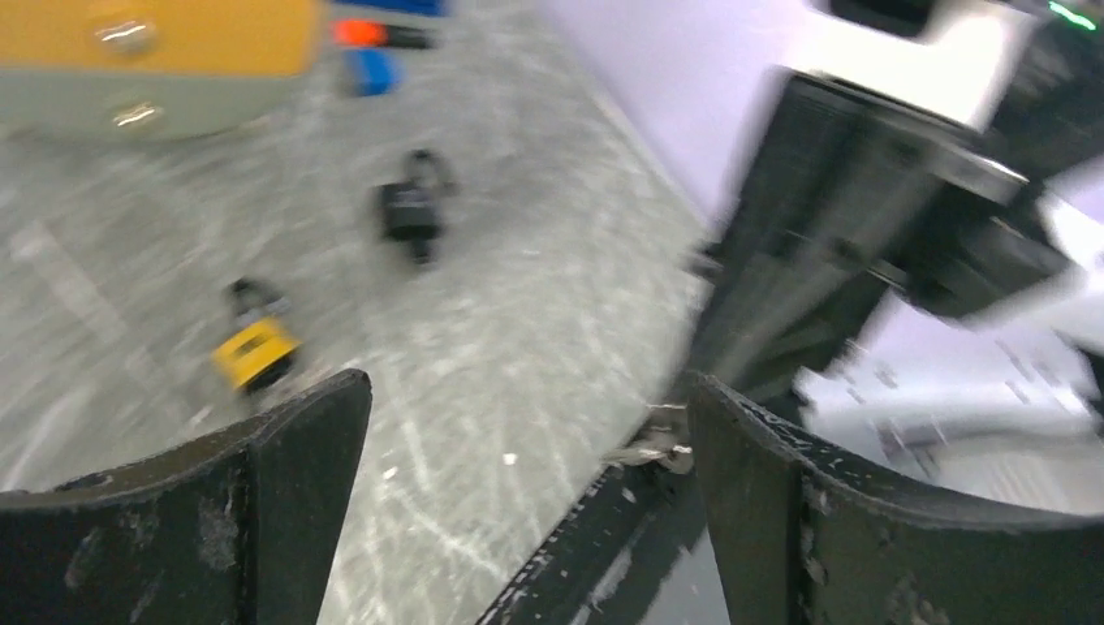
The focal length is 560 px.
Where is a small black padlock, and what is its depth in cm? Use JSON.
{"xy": [412, 195], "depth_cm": 52.6}
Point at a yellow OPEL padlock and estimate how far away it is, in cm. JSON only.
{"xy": [254, 357], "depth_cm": 40.6}
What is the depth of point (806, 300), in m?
0.184
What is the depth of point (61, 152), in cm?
41.7
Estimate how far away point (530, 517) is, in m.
0.494
